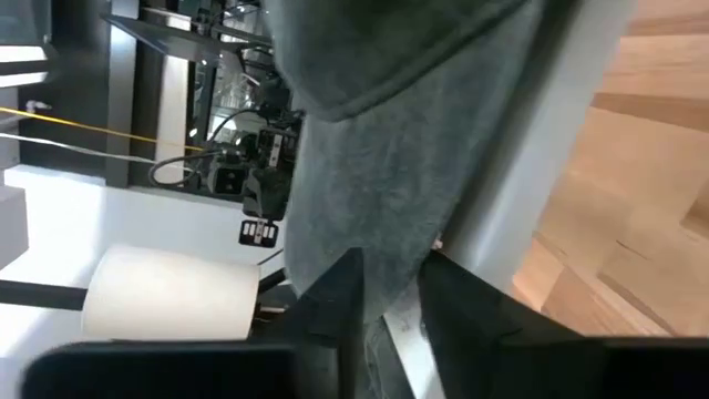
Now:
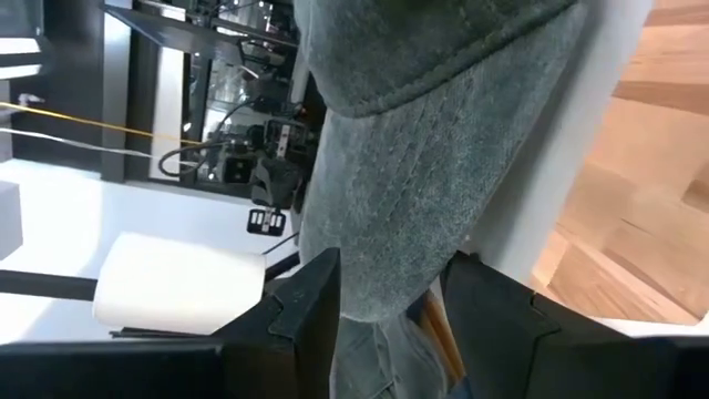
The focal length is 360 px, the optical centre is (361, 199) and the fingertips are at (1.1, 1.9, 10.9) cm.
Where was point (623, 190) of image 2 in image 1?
[617, 210]
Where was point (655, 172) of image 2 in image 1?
[652, 192]
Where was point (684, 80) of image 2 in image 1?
[681, 94]
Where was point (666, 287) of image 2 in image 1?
[665, 319]
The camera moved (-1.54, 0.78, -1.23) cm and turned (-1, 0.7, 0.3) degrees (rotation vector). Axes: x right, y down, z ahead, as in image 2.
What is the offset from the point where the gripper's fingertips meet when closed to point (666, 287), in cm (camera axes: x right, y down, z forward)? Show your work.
In image 1: (665, 319)
Lens distortion: small
Without the rotation = (665, 319) rotated by (1, -0.7, -0.3) degrees = (656, 309)
Shift in y = 309 − 287 = 22 px
Pixels from centre = 309 − 199 = 110 px
Depth = (focal length × move down − pixels from centre × move ahead) ÷ shift = (360 × 0.78 − 110 × (-1.23)) ÷ 22 = (280.8 − (-135.3)) ÷ 22 = 416.1 ÷ 22 = 18.9 cm
Right of the camera ≈ 16.2 cm
Down from the camera ≈ 4.7 cm
From the fingertips = (right, down, depth) − fingertips = (16.2, 4.7, 18.9) − (1.1, 1.9, 10.9) = (15.1, 2.8, 8.0) cm
Would the fingertips close on that exact spot? no
